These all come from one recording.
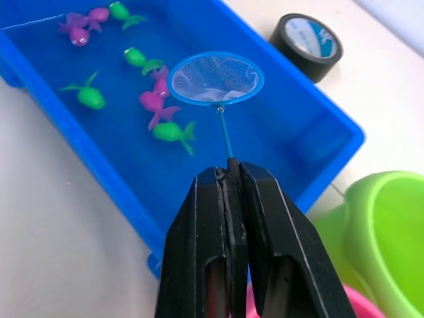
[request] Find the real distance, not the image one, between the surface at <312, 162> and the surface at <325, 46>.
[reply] 19.5 cm.
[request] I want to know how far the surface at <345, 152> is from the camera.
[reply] 20.7 cm.
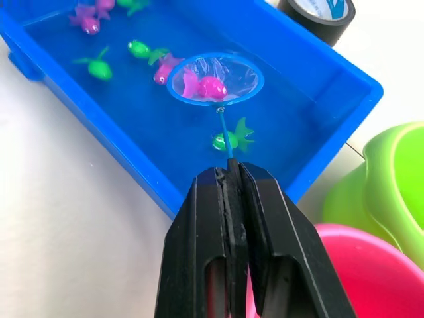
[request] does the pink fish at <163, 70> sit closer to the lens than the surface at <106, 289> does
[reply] Nope.
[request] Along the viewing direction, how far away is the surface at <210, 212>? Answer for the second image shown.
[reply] 6.4 cm.
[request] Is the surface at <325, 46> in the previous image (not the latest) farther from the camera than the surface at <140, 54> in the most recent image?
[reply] Yep.
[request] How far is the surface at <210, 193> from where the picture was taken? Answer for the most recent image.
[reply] 6.9 cm.
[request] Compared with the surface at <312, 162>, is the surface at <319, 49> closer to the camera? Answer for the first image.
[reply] Nope.
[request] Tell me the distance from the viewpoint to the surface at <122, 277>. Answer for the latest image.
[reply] 18.8 cm.
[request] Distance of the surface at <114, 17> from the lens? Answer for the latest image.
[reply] 27.2 cm.
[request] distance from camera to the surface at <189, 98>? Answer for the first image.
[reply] 18.1 cm.
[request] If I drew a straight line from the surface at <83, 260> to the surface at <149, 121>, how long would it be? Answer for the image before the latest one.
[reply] 12.3 cm.
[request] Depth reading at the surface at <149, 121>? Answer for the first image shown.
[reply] 23.4 cm.
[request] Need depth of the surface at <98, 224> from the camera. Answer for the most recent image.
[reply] 20.1 cm.
